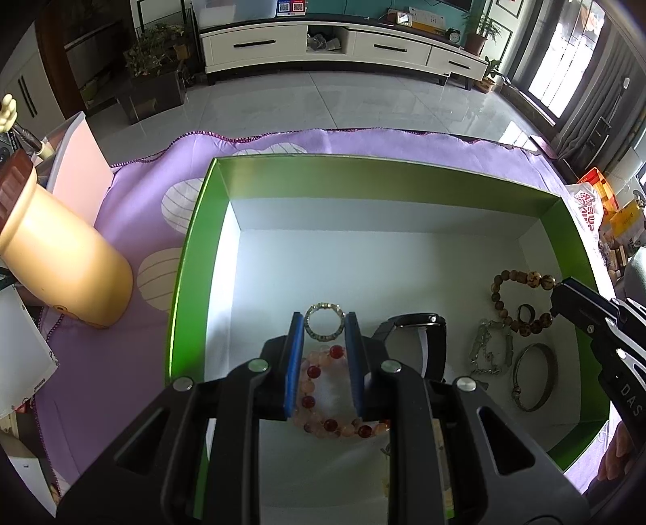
Q: Would the spot at pixel (338, 140) be more than 13 centimetres from the camera in this shot? Yes or no?
A: yes
Q: Where along the depth axis is the spot at pixel (348, 384), counting from the camera? Report lengths in cm. Don't use digits.
A: thirteen centimetres
Q: For my depth test, please say which of the spot at pixel (236, 227) and the spot at pixel (207, 383) is the farther object.
A: the spot at pixel (236, 227)
Q: How far does the camera sit from the spot at pixel (261, 402)? Report lengths in cm. Don't use digits.
A: seven centimetres
Q: Guess how far the spot at pixel (252, 102) is from the lens. Report lengths in cm. Don't use digits.
A: one hundred four centimetres
Q: The spot at pixel (154, 259) is how far from the camera? Report lengths in cm. Don't use digits.
A: seventeen centimetres
